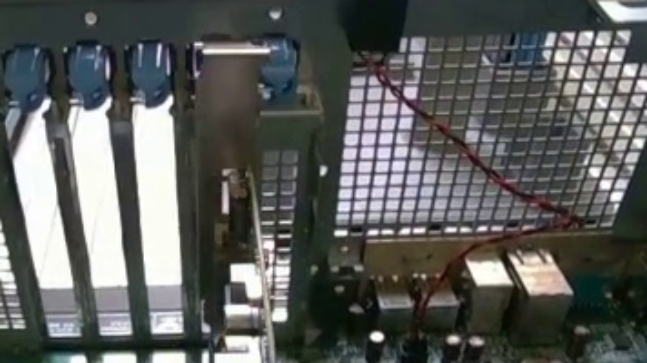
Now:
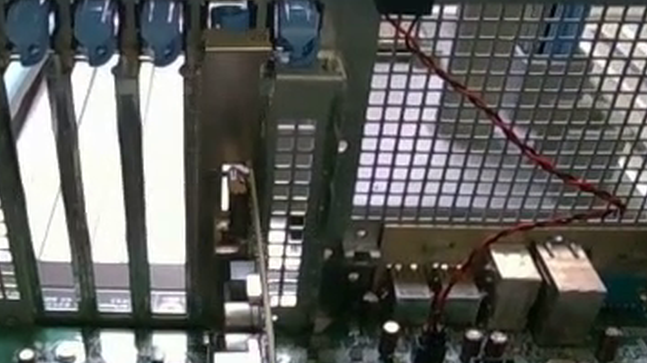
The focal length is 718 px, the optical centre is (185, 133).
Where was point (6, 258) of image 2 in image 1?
[11, 290]
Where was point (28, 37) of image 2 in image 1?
[26, 85]
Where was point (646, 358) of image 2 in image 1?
[612, 352]
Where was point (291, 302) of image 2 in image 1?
[282, 317]
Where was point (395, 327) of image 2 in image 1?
[380, 336]
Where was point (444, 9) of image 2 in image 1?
[411, 42]
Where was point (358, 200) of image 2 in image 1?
[341, 219]
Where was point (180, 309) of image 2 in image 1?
[178, 329]
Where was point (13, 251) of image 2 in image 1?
[18, 283]
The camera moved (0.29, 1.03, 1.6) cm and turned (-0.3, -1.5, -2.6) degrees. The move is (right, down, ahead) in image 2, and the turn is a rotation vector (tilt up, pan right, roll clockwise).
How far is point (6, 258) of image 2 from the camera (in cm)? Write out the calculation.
In image 1: (11, 290)
Lens distortion: small
With the camera's turn undone = (11, 290) rotated by (0.3, 1.5, 2.6) degrees = (24, 278)
Shift in y = 278 − 258 = 20 px
Pixels from centre = 278 − 133 = 145 px
Depth = (focal length × move down − pixels from centre × move ahead) / shift = (718 × 1.03 − 145 × 1.6) / 20 = (739.54 − 232) / 20 = 507.54 / 20 = 25.4 cm
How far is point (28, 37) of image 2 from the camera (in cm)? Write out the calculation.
In image 1: (26, 85)
Lens distortion: small
With the camera's turn undone = (26, 85) rotated by (0.3, 1.5, 2.6) degrees = (48, 75)
Shift in y = 75 − 37 = 38 px
Pixels from centre = 75 − 133 = -58 px
Depth = (focal length × move down − pixels from centre × move ahead) / shift = (718 × 1.03 − (-58) × 1.6) / 38 = (739.54 − (-92.8)) / 38 = 832.34 / 38 = 21.9 cm
